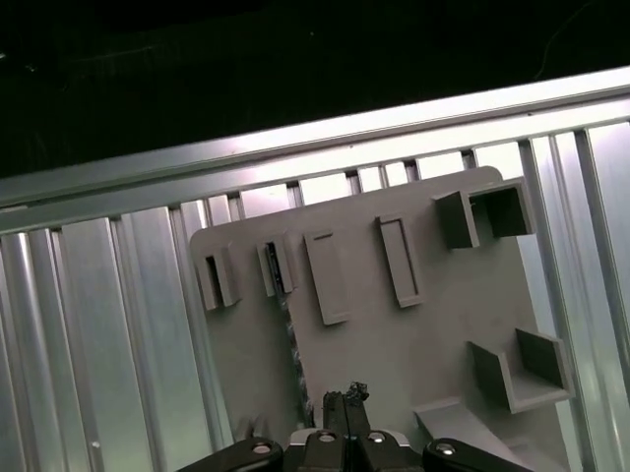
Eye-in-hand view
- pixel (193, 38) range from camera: 1010 millimeters
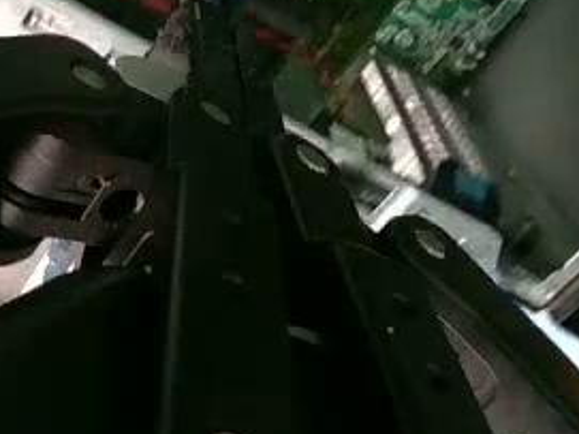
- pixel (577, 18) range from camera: 348 millimeters
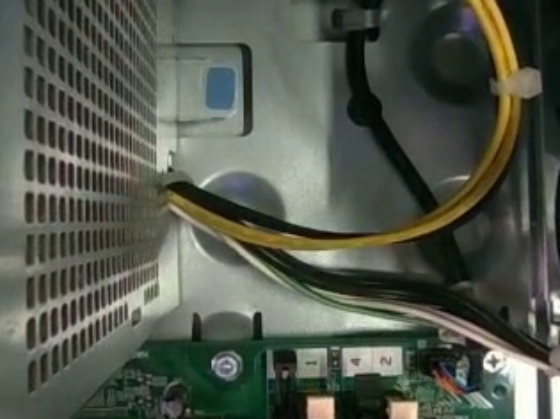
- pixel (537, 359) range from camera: 182 millimeters
